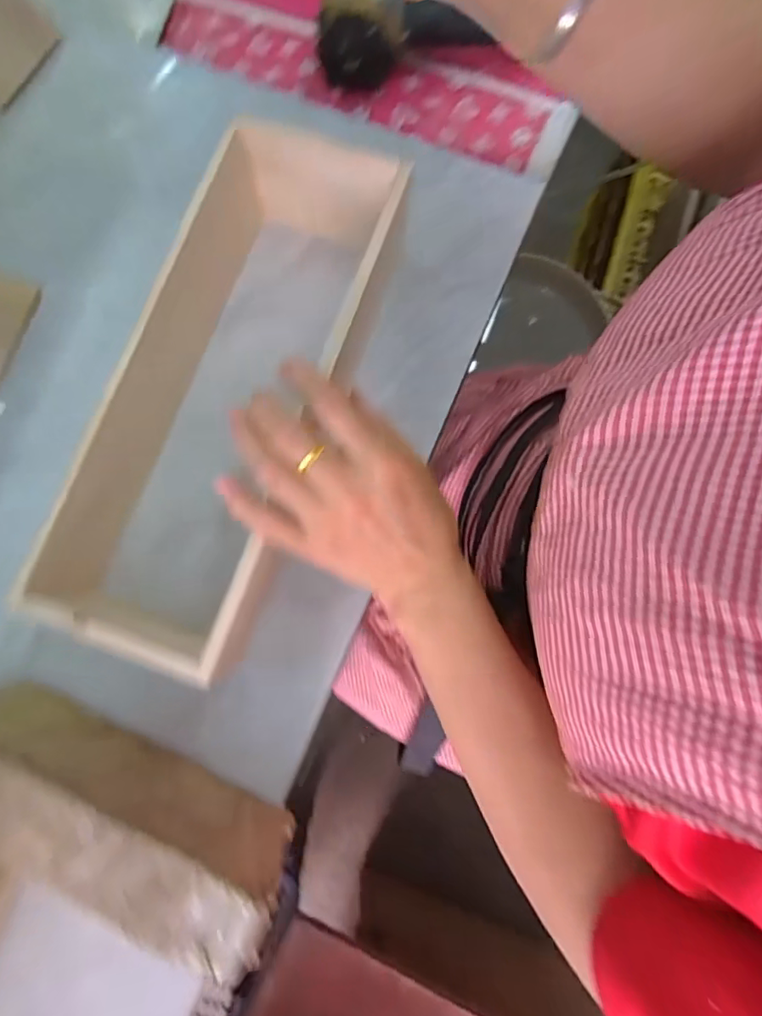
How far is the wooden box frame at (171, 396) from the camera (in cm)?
35.0
